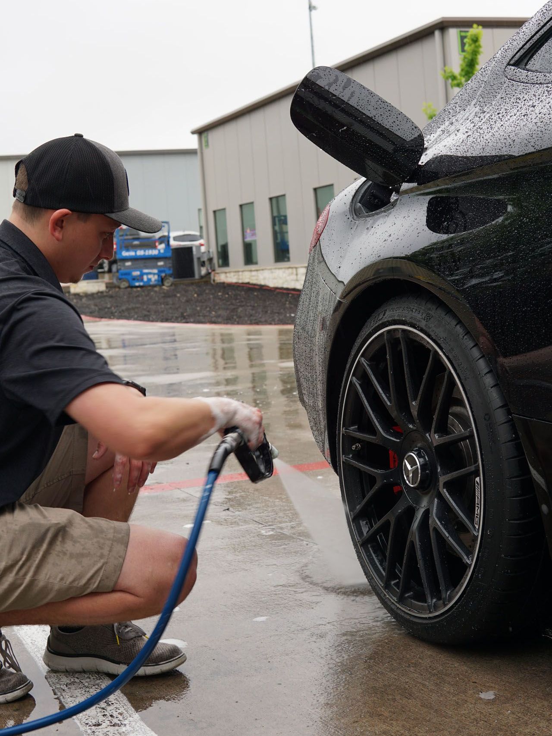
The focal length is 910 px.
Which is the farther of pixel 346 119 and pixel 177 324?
pixel 177 324

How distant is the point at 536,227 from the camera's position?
2016mm

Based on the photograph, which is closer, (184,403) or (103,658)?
(184,403)

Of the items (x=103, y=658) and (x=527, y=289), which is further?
(x=103, y=658)

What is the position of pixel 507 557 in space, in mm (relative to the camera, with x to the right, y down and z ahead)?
(549, 451, 2166)

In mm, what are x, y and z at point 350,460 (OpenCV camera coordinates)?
(228, 283, 2799)

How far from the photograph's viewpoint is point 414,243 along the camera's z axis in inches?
94.5

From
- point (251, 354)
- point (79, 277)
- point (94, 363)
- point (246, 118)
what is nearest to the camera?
point (94, 363)

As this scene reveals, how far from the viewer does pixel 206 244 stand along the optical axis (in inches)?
1189

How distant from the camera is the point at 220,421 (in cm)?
193

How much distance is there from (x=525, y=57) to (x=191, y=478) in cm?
301

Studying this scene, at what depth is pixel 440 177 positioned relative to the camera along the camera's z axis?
239 centimetres

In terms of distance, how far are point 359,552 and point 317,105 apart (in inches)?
52.3

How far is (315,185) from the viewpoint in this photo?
23422 mm

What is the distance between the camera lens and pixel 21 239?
2.09m

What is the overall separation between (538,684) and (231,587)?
1177mm

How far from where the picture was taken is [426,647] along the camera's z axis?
2529 millimetres

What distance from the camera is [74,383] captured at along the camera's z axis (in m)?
1.72

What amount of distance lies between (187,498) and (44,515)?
93.9 inches

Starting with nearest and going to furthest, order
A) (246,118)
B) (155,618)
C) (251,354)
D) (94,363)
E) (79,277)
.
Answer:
(94,363) < (79,277) < (155,618) < (251,354) < (246,118)

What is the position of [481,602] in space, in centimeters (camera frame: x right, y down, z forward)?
(51, 58, 226)

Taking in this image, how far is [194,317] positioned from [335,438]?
15813mm

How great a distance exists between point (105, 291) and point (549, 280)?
1113 inches
